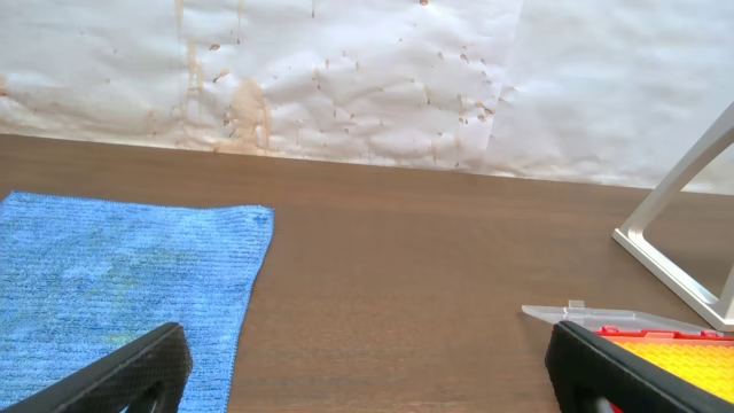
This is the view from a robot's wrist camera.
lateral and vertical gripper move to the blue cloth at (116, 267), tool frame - Left 23.8 cm, then down 12.8 cm
